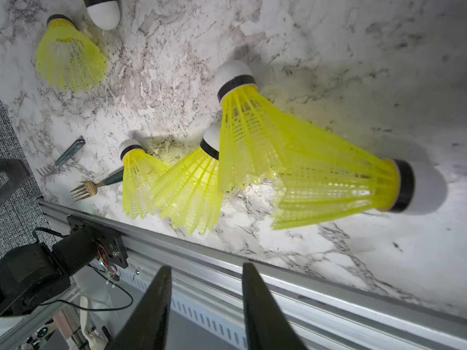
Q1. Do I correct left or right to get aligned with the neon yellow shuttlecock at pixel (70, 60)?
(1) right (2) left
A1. 2

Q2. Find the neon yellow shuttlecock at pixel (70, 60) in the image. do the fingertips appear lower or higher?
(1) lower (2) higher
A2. 1

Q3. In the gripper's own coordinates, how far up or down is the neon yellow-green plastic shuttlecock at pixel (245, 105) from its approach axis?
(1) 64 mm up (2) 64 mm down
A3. 1

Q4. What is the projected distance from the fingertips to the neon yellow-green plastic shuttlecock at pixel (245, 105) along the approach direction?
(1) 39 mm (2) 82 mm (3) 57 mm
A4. 3

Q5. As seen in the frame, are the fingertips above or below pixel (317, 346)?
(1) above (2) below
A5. 1

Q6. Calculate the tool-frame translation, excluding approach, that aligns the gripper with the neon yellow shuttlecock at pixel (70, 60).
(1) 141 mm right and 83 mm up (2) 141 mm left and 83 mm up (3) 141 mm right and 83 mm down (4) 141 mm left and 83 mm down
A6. 2

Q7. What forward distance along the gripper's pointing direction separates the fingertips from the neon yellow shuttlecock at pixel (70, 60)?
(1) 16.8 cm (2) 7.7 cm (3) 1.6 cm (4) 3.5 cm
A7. 1

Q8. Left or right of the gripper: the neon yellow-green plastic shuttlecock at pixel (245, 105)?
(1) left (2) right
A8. 2

